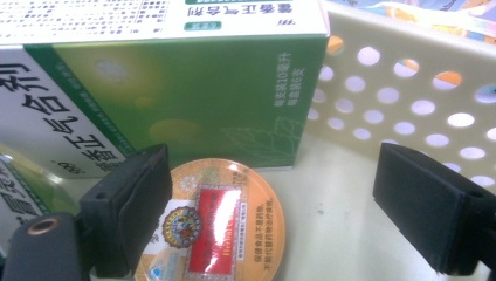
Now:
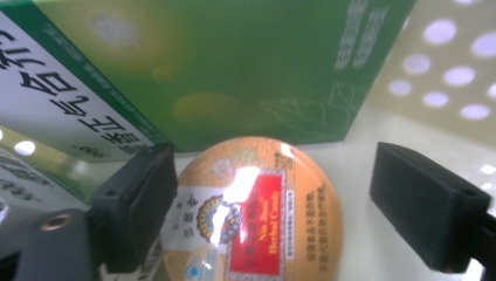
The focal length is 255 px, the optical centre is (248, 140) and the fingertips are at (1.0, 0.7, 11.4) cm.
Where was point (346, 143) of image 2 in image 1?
[295, 167]
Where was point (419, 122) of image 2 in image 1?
[354, 152]
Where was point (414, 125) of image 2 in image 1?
[350, 154]
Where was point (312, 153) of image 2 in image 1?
[267, 176]
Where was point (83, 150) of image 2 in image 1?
[61, 165]
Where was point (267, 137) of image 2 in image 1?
[227, 159]
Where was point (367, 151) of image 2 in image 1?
[313, 174]
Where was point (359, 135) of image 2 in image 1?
[307, 160]
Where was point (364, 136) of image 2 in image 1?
[311, 161]
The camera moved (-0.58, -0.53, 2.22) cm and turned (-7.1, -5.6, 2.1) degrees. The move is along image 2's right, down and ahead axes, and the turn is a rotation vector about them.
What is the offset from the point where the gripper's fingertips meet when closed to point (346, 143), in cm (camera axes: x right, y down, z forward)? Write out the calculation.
Same point in image 1: (295, 167)
Lens distortion: small
Without the rotation = (295, 167) rotated by (7.1, 5.6, -2.1) degrees = (321, 133)
Parallax in x = 321 - 346 = -25 px
Pixels from centre = 321 - 248 = 73 px
Depth = (focal length * move right - pixels from centre * move ahead) / parallax = (255 * (-0.58) - 73 * 2.22) / (-25) = (-147.9 - 162.06) / (-25) = -309.96 / (-25) = 12.4 cm
Right of the camera = (x - centre x) * depth / focal length = (346 - 248) * 12.4 / 255 = 4.8 cm
Down from the camera = (y - centre y) * depth / focal length = (143 - 140) * 12.4 / 255 = 0.1 cm
Offset = (right, down, depth) - fingertips = (4.8, 0.1, 12.4) - (1.0, 0.7, 11.4) = (3.8, -0.6, 1.0) cm
Would closing now pinch that exact spot? maybe
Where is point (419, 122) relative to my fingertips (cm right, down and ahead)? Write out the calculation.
Same point in image 1: (354, 152)
Lens distortion: small
Without the rotation = (354, 152) rotated by (7.1, 5.6, -2.1) degrees = (385, 116)
Parallax in x = 385 - 419 = -34 px
Pixels from centre = 385 - 248 = 137 px
Depth = (focal length * move right - pixels from centre * move ahead) / parallax = (255 * (-0.58) - 137 * 2.22) / (-34) = (-147.9 - 304.14) / (-34) = -452.04 / (-34) = 13.3 cm
Right of the camera = (x - centre x) * depth / focal length = (419 - 248) * 13.3 / 255 = 8.9 cm
Down from the camera = (y - centre y) * depth / focal length = (122 - 140) * 13.3 / 255 = -0.9 cm
Offset = (right, down, depth) - fingertips = (8.9, -0.9, 13.3) - (1.0, 0.7, 11.4) = (7.9, -1.6, 1.9) cm
Would closing now pinch that exact spot? no
